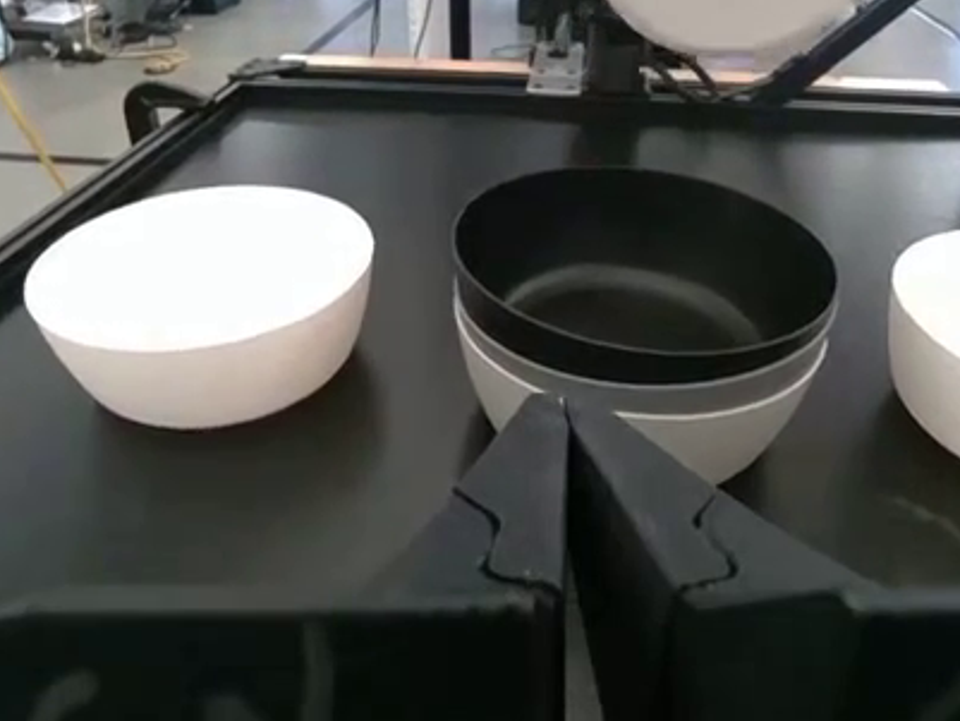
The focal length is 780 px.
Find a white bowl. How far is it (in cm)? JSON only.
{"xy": [195, 295], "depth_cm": 43.1}
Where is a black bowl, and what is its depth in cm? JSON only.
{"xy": [647, 281], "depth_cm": 39.9}
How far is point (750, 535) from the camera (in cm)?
6.6
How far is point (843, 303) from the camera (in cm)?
45.1
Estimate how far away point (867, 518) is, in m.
0.31
